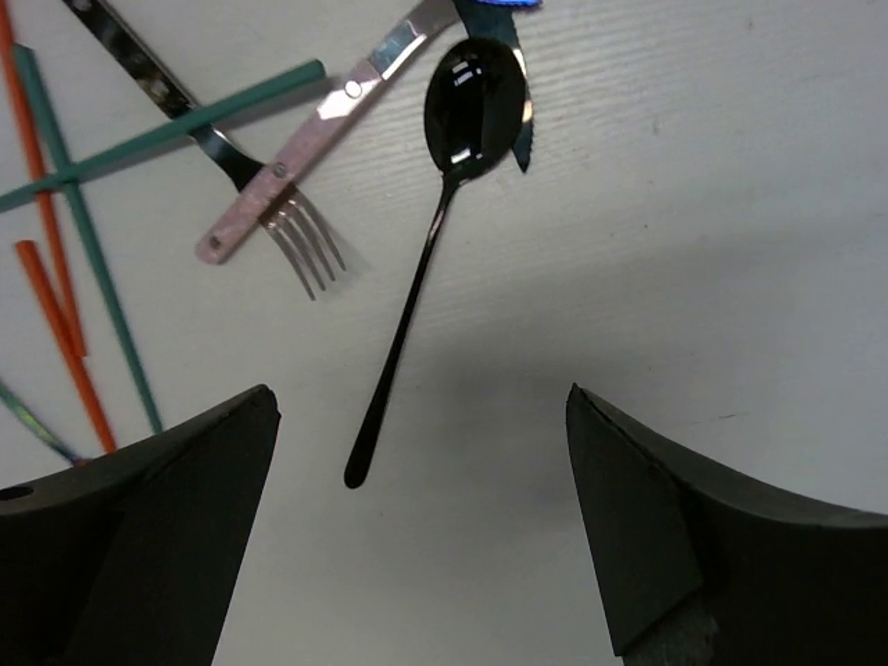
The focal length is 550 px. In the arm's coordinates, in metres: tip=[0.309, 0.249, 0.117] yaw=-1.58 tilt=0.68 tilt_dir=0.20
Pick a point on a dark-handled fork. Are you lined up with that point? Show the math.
Dark-handled fork: at (297, 228)
Where the gripper would land if it went straight down: (468, 328)
Error right in the image: about -0.077 m
Error up in the image: about 0.044 m
Image right, in the arm's axes = (cos(yaw), sin(yaw)) = (cos(-1.58), sin(-1.58)) = (-0.009, -1.000)
Image up, in the arm's axes = (-sin(yaw), cos(yaw)) = (1.000, -0.009)
Move = error right * image right + error up * image up = -0.077 * (-0.009, -1.000) + 0.044 * (1.000, -0.009) = (0.045, 0.077) m
Goal = tip + move = (0.309, 0.249) + (0.045, 0.077) = (0.354, 0.326) m
Distance to move = sqrt(0.045^2 + 0.077^2) = 0.089 m
Lined up (within 0.02 m)? 0.089 >= 0.02, so no
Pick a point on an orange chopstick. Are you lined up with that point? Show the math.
Orange chopstick: at (25, 249)
Where the gripper would land if it went straight down: (468, 328)
Error right in the image: about -0.216 m
Error up in the image: about 0.033 m
Image right, in the arm's axes = (cos(yaw), sin(yaw)) = (cos(-1.58), sin(-1.58)) = (-0.009, -1.000)
Image up, in the arm's axes = (-sin(yaw), cos(yaw)) = (1.000, -0.009)
Move = error right * image right + error up * image up = -0.216 * (-0.009, -1.000) + 0.033 * (1.000, -0.009) = (0.035, 0.216) m
Goal = tip + move = (0.309, 0.249) + (0.035, 0.216) = (0.344, 0.465) m
Distance to move = sqrt(0.035^2 + 0.216^2) = 0.219 m
Lined up (within 0.02 m)? 0.219 >= 0.02, so no
